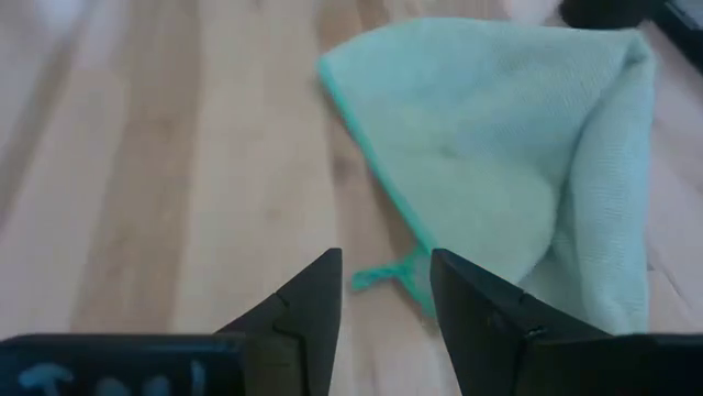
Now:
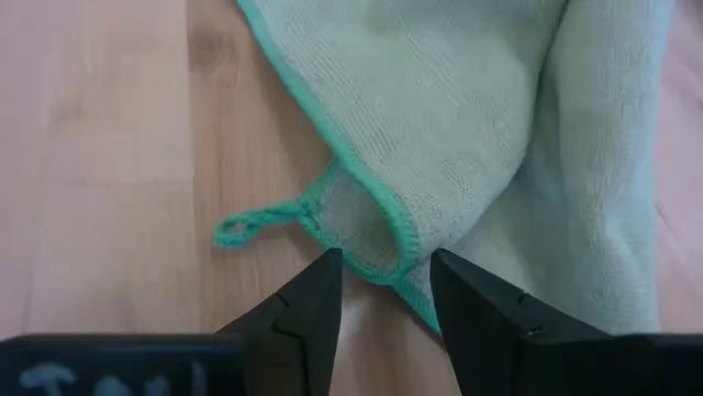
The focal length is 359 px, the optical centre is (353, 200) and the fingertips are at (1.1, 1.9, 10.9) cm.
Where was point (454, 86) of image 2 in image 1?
[503, 195]
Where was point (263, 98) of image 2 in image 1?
[376, 202]
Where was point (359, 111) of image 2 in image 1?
[435, 209]
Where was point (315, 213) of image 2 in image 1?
[408, 273]
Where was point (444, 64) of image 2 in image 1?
[496, 179]
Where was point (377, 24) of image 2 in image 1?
[449, 152]
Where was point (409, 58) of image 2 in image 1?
[472, 177]
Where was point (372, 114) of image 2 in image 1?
[444, 211]
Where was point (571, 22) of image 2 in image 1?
[582, 150]
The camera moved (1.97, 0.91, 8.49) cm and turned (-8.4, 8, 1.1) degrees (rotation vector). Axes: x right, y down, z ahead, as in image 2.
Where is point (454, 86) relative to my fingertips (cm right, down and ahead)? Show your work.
Same point in image 1: (503, 195)
Lens distortion: small
Corrected for the turn = (503, 195) rotated by (8.4, -8, -1.1) degrees = (448, 141)
Disparity in y = 141 − 86 = 55 px
Pixels from centre = 141 − 200 = -59 px
Depth = (focal length × move down − pixels from centre × move ahead) / disparity = (359 × 0.91 − (-59) × 8.49) / 55 = (326.69 − (-500.91)) / 55 = 827.6 / 55 = 15.0 cm
Right of the camera = (x − centre x) × depth / focal length = (454 − 353) × 15.0 / 359 = 4.2 cm
Down from the camera = (y − centre y) × depth / focal length = (86 − 200) × 15.0 / 359 = -4.8 cm
Offset = (right, down, depth) − fingertips = (4.2, -4.8, 15.0) − (1.1, 1.9, 10.9) = (3.1, -6.7, 4.1) cm
Would the fingertips close on that exact spot? no
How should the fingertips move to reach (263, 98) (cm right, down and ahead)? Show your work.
Same point in image 1: (376, 202)
Lens distortion: small
Corrected for the turn = (376, 202) rotated by (8.4, -8, -1.1) degrees = (325, 149)
Disparity in x = 325 − 263 = 62 px
Pixels from centre = 325 − 353 = -28 px
Depth = (focal length × move right − pixels from centre × move ahead) / disparity = (359 × 1.97 − (-28) × 8.49) / 62 = (707.23 − (-237.72)) / 62 = 944.95 / 62 = 15.2 cm
Right of the camera = (x − centre x) × depth / focal length = (263 − 353) × 15.2 / 359 = -3.8 cm
Down from the camera = (y − centre y) × depth / focal length = (98 − 200) × 15.2 / 359 = -4.3 cm
Offset = (right, down, depth) − fingertips = (-3.8, -4.3, 15.2) − (1.1, 1.9, 10.9) = (-4.9, -6.2, 4.3) cm
Would the fingertips close on that exact spot? no
